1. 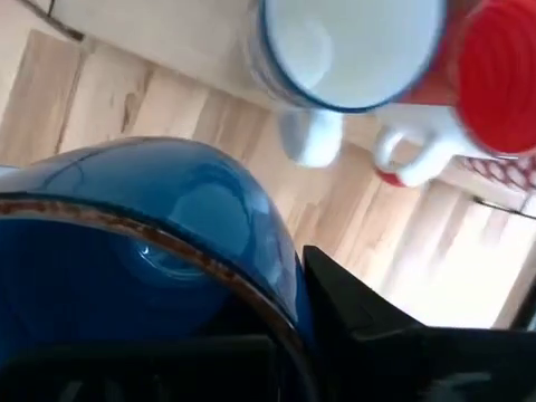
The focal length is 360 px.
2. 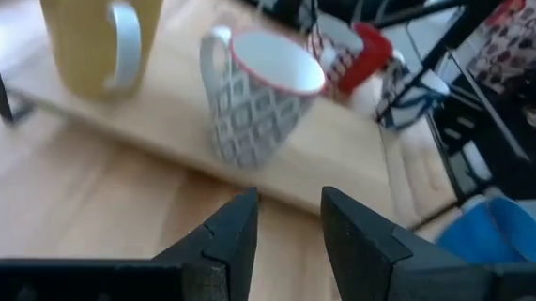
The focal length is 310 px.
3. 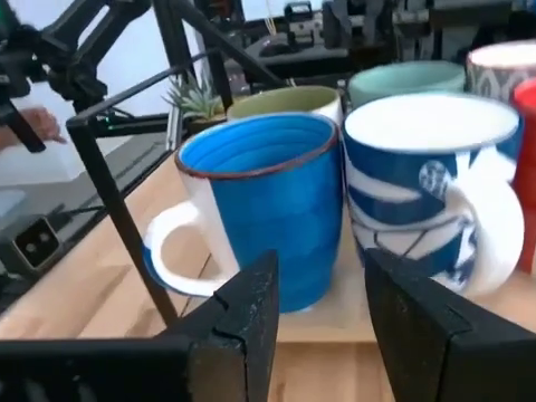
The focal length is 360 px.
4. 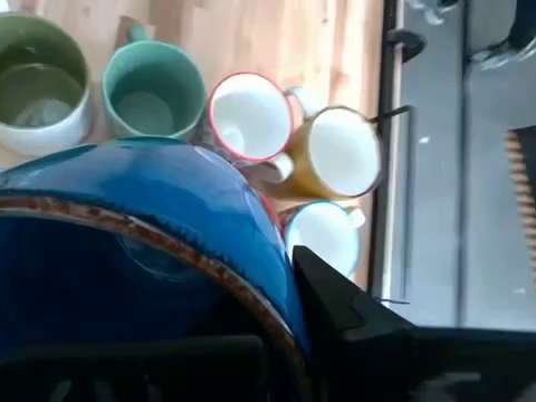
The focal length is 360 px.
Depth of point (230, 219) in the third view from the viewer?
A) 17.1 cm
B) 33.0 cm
A
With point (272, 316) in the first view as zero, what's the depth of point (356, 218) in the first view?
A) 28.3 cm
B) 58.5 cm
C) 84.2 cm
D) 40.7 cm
A
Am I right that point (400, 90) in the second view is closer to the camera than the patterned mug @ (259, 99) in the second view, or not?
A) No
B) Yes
A
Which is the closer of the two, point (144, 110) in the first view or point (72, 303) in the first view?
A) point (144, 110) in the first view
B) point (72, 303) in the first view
B
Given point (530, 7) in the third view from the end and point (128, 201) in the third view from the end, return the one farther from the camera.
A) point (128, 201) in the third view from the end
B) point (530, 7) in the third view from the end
B
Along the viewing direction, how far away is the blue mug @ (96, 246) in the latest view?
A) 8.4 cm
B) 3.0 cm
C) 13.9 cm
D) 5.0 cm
C
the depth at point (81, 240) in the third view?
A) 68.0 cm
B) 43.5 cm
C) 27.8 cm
B
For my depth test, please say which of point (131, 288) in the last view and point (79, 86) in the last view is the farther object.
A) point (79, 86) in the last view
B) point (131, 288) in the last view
A
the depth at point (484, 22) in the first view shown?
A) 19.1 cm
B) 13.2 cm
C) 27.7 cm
A
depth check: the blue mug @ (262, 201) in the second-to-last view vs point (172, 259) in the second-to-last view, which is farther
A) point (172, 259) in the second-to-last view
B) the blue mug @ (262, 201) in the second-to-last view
A
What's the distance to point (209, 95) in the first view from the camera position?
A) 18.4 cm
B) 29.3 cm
B
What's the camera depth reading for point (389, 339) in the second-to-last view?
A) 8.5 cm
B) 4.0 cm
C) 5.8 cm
A
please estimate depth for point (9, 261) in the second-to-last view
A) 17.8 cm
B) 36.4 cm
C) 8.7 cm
B
